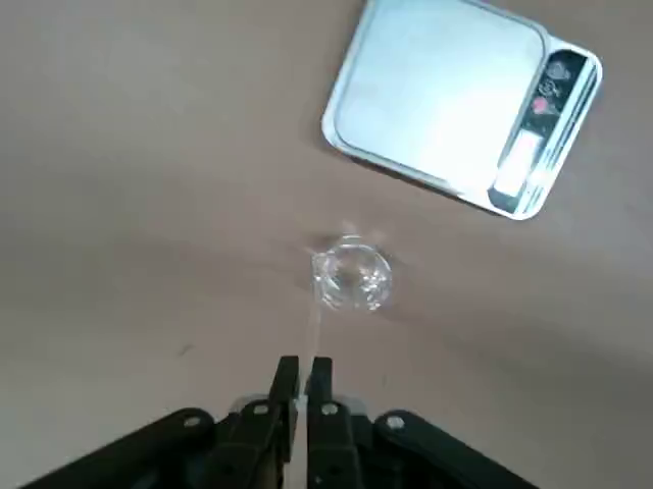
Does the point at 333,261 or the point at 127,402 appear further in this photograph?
the point at 127,402

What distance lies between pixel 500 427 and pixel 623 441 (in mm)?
125

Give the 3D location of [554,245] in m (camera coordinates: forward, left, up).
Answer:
(0.369, -0.212, 0.005)

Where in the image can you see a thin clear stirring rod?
(312, 331)

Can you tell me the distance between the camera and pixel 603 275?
0.372 m

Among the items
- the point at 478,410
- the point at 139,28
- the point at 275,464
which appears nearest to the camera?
the point at 275,464

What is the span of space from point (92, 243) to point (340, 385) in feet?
0.929

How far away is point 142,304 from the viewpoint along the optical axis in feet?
1.293

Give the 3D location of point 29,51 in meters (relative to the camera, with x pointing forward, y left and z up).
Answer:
(0.357, 0.271, 0.181)

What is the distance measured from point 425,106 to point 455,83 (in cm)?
2.9

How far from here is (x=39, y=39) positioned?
1.164ft

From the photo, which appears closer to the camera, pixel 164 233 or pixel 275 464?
pixel 275 464

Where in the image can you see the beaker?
(350, 275)

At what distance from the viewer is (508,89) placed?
31.4cm

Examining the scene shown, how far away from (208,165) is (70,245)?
0.161 meters

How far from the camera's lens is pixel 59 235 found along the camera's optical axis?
0.385m

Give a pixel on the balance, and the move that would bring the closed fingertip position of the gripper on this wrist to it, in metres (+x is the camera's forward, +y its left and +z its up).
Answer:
(459, 102), offset (0.162, -0.114, 0.170)

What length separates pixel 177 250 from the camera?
0.383 metres

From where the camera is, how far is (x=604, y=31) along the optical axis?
1.104ft

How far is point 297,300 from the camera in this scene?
1.271 feet
